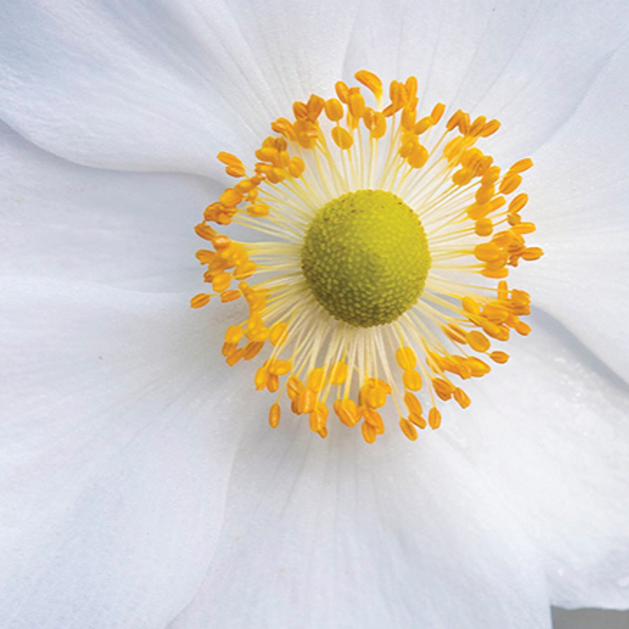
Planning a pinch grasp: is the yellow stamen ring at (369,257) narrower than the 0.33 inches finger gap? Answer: No
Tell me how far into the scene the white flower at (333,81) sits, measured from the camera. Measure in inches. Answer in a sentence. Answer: In this image, the depth of the white flower at (333,81) is roughly 6.5 inches.
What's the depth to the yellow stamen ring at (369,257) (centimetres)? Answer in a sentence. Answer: The distance between the lens and the yellow stamen ring at (369,257) is 16.4 centimetres.
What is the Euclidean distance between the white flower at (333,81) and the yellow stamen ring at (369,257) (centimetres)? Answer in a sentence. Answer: The white flower at (333,81) and the yellow stamen ring at (369,257) sit about 1.1 centimetres from each other.
